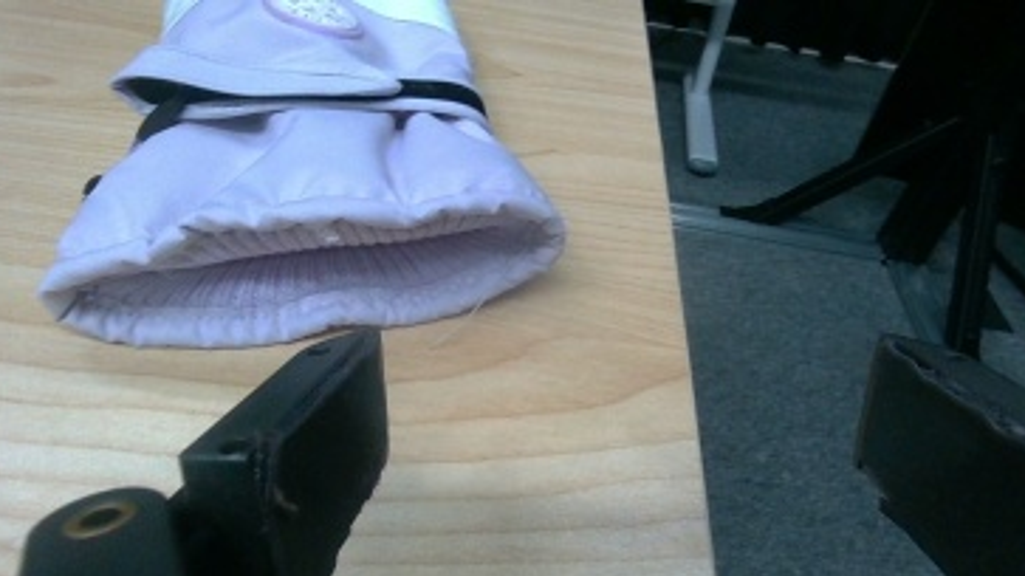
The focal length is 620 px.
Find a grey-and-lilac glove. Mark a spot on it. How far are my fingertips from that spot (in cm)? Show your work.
Where the fingertips would meet: at (609, 374), depth ~ 11.2 cm
Grey-and-lilac glove: at (317, 201), depth ~ 13.2 cm
Forward = object depth - fingertip depth = 13.2 - 11.2 = 2.0 cm
Right of the fingertips ~ -6.1 cm
Down from the fingertips ~ -3.6 cm
Distance = sqrt(forward**2 + right**2 + down**2) = sqrt(2.0**2 + (-6.1)**2 + (-3.6)**2) = 7.4 cm
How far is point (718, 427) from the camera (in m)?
0.915
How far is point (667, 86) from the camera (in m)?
1.695
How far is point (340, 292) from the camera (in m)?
0.152
